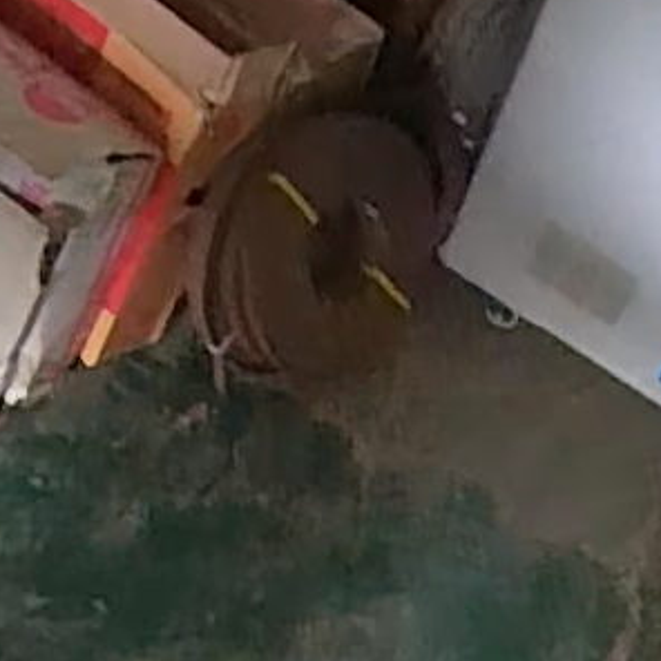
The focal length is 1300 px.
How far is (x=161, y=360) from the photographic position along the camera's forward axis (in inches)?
68.15

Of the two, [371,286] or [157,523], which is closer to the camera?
[157,523]

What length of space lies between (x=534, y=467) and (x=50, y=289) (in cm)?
69.9

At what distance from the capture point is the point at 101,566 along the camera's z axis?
5.169 ft

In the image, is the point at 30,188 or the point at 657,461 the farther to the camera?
the point at 657,461

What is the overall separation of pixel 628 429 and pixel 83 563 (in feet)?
2.425

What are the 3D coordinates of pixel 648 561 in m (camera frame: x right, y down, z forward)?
(0.418, 0.305, 1.756)

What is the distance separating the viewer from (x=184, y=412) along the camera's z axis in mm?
1742

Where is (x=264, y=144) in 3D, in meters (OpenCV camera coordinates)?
(-0.081, -0.228, 1.581)

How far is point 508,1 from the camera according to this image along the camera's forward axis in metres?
1.605

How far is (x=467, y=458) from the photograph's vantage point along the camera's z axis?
1.800 meters

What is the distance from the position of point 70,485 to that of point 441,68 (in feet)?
2.420

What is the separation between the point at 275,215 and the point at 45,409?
406mm

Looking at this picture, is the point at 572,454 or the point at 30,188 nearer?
the point at 30,188

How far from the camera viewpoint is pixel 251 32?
5.954ft

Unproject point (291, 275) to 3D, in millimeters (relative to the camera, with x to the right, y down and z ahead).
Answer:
(-52, -73, 1726)

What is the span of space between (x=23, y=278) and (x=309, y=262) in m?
0.388

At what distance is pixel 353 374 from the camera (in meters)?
1.781

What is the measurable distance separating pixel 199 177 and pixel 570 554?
0.693 metres

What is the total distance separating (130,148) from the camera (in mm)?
1407

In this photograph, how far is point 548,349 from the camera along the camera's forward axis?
5.880 ft
